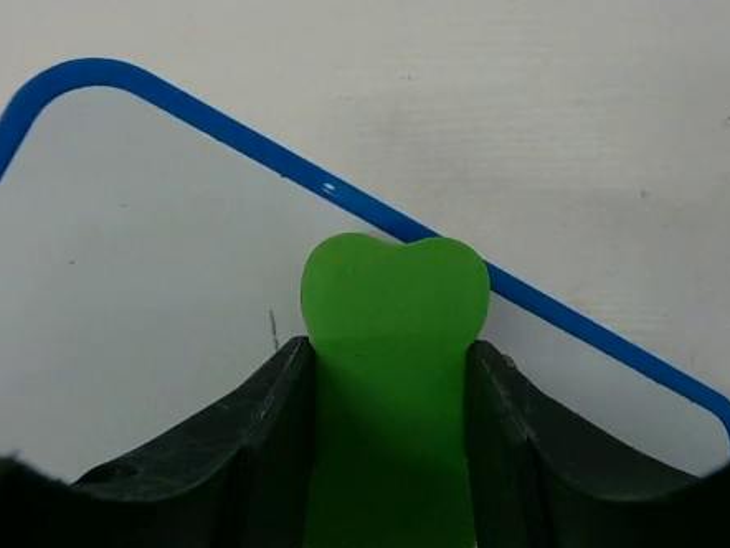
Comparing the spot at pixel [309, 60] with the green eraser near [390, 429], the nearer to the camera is the green eraser near [390, 429].
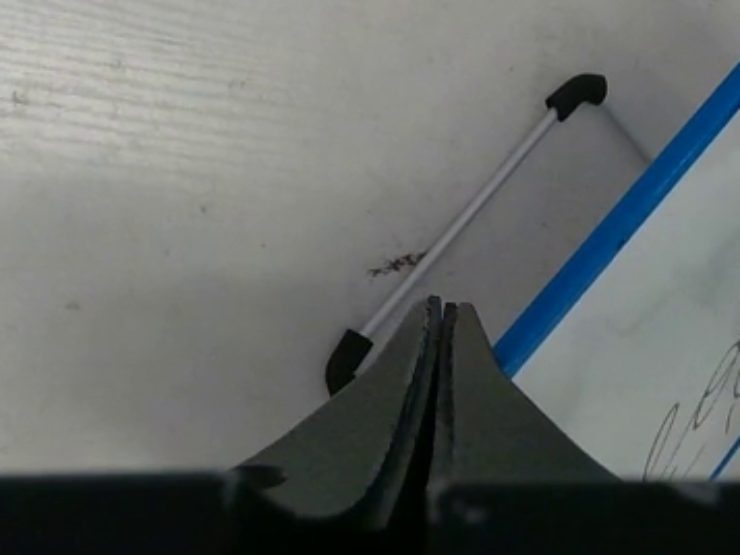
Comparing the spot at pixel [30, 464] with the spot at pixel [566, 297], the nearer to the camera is the spot at pixel [566, 297].
